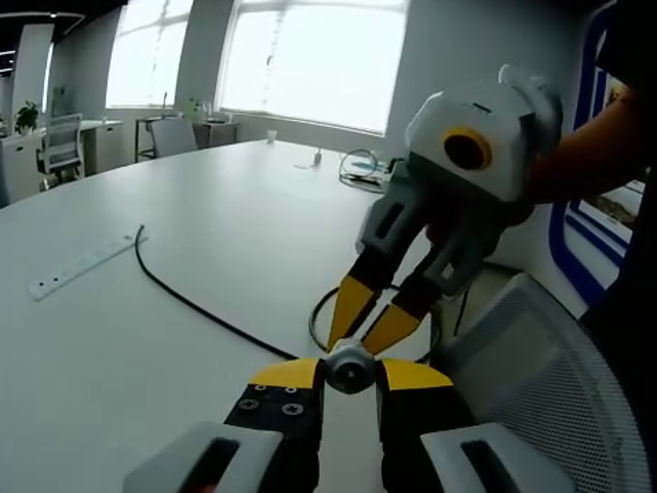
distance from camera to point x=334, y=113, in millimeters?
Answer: 2290 mm
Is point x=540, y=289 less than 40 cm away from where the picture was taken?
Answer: yes
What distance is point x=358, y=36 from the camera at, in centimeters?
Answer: 194 cm
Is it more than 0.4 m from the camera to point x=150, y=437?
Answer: no
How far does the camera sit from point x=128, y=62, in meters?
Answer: 2.70 m
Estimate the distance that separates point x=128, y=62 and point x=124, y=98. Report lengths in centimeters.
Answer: 52 cm
